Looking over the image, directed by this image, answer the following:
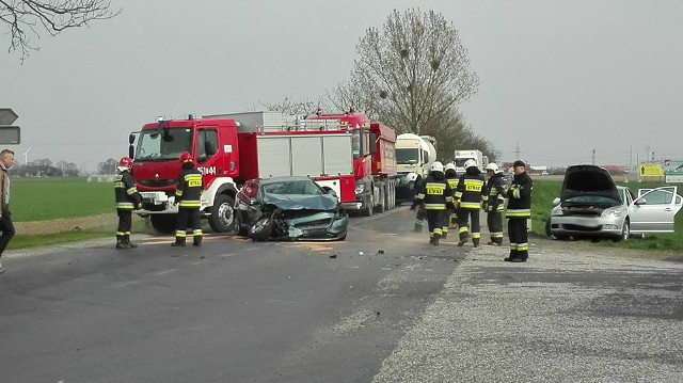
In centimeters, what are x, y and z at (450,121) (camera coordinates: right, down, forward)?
(902, -581, 6625)

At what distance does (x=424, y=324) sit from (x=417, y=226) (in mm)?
13342

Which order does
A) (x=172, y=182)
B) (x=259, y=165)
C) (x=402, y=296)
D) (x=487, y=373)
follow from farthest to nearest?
(x=259, y=165) > (x=172, y=182) > (x=402, y=296) > (x=487, y=373)

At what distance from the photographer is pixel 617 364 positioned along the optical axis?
652 centimetres

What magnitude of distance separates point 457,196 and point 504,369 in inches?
436

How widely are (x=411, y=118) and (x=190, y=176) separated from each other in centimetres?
4034

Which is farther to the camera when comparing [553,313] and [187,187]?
[187,187]

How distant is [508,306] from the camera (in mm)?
9227

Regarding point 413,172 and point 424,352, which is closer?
point 424,352

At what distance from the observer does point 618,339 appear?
7410mm

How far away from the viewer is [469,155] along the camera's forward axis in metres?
51.8

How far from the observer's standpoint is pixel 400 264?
44.1 ft

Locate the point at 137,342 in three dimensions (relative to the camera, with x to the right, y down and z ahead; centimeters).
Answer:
(-192, 142, 755)

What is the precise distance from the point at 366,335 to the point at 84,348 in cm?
262

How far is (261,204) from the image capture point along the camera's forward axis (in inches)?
685

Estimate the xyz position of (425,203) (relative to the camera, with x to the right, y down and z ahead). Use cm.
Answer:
(182, 26, 1747)

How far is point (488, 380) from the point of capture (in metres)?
6.09

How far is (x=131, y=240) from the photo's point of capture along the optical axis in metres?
19.3

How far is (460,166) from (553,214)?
95.3 feet

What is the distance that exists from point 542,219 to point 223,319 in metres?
23.0

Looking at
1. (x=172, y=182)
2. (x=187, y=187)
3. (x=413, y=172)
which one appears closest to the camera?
(x=187, y=187)

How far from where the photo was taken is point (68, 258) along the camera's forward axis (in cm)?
1450
